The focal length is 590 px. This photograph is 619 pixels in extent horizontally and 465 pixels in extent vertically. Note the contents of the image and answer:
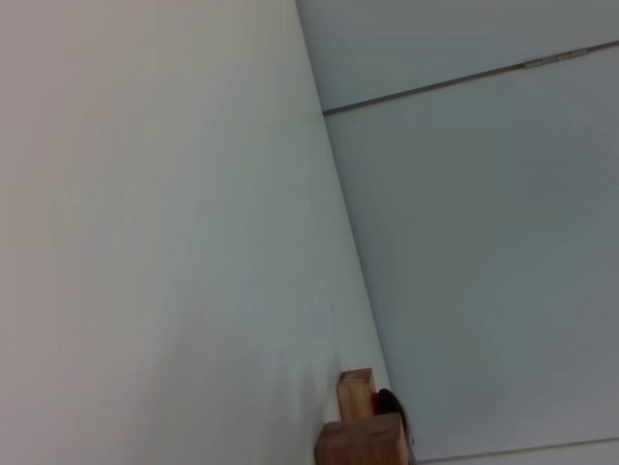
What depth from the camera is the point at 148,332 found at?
0.103 meters

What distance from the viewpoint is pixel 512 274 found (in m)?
0.525

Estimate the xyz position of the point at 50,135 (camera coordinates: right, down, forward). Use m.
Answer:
(-0.037, -0.015, 0.087)

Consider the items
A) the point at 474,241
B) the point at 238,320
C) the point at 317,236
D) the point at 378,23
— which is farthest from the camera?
the point at 474,241

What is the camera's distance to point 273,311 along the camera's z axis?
188 mm

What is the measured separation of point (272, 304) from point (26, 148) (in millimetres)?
117

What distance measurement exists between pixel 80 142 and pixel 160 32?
0.057 metres

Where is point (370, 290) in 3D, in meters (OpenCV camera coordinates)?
(0.063, 0.051, 0.549)

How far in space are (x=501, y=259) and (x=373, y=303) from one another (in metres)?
0.121

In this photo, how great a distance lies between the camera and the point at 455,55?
44.7cm

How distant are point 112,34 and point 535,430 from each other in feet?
1.995

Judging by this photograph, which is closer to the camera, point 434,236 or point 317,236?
point 317,236

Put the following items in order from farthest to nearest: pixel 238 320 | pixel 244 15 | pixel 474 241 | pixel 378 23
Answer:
pixel 474 241 → pixel 378 23 → pixel 244 15 → pixel 238 320

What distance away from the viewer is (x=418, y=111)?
1.536 ft

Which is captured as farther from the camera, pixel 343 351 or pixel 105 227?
pixel 343 351

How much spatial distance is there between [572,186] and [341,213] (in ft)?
0.623

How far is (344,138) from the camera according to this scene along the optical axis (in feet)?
1.587

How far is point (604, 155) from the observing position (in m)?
0.470

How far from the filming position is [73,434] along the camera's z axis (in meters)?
0.077

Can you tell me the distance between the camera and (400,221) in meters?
0.513

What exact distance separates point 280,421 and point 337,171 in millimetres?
347

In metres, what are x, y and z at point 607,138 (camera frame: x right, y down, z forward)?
(0.237, -0.075, 0.463)

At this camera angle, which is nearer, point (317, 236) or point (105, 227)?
point (105, 227)
